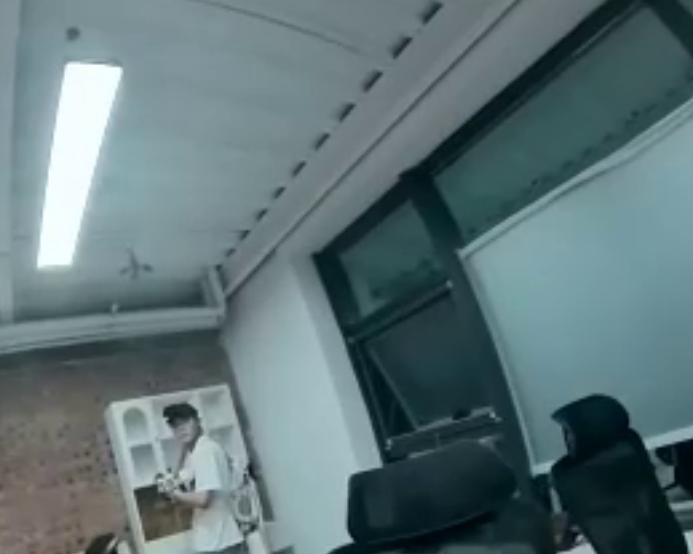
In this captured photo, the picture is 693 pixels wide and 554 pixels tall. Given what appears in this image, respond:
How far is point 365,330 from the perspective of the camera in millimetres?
3017

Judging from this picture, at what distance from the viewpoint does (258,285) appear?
3385 millimetres

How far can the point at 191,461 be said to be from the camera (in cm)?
195.6

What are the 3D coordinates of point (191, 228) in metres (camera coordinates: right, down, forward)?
(-1.063, -0.388, 2.895)

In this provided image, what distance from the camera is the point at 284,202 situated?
9.965 feet

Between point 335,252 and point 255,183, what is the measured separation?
869mm

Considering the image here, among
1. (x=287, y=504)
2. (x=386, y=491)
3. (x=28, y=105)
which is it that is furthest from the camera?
(x=287, y=504)

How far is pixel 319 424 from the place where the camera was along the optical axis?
2837mm

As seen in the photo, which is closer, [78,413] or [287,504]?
[78,413]

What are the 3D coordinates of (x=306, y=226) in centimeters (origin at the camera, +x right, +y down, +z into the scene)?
(-26.6, -35.3, 302.3)

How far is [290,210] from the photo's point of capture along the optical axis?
3.029m

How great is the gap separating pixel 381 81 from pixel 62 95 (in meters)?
1.729

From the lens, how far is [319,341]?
2.919 meters

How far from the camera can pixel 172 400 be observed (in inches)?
110.76

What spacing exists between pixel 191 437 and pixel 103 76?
6.102 feet

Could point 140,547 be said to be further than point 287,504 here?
No

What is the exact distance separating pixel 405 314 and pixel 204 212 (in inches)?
58.43

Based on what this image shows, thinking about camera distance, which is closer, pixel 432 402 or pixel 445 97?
pixel 445 97

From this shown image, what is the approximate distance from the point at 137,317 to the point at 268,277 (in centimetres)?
107.7

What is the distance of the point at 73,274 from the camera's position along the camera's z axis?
2.587 metres

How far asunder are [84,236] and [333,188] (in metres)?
1.639

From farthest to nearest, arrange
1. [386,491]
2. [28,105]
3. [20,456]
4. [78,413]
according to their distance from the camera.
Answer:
[78,413], [20,456], [28,105], [386,491]

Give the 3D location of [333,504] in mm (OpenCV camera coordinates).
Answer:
(8, 1553, 2676)
